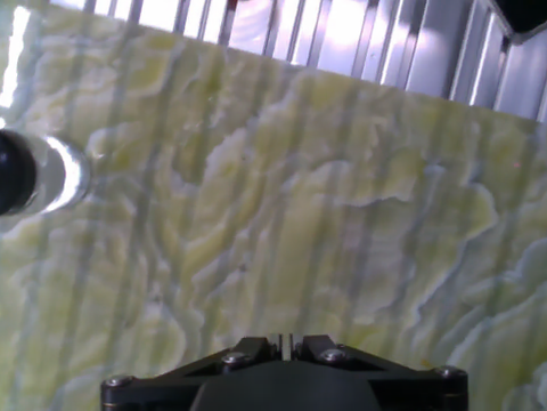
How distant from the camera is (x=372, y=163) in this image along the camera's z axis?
42.9cm

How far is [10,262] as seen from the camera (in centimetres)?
45.5

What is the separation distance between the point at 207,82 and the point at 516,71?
0.257 m

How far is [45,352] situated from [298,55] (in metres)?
0.333

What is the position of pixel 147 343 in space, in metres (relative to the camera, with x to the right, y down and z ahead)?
(-0.107, 0.117, 0.447)

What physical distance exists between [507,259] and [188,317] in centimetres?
27.3

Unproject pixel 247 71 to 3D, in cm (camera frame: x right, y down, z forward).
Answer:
(-2.2, -11.3, 43.5)

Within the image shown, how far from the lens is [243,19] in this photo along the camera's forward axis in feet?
1.428

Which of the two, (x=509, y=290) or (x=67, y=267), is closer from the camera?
(x=509, y=290)

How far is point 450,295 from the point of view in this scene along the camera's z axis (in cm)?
42.7

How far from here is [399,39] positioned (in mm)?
426

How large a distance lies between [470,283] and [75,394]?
0.348 meters

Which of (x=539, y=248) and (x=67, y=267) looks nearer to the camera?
(x=539, y=248)

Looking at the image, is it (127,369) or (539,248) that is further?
(127,369)

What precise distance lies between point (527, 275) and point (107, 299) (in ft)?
1.161

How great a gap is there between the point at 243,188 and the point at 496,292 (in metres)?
0.229

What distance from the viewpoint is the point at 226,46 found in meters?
0.436

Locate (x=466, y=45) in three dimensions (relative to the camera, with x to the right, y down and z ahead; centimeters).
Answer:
(16.0, -13.3, 42.2)

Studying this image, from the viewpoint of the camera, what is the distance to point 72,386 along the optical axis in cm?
45.2

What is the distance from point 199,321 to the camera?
44.3 centimetres

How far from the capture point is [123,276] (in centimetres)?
44.8
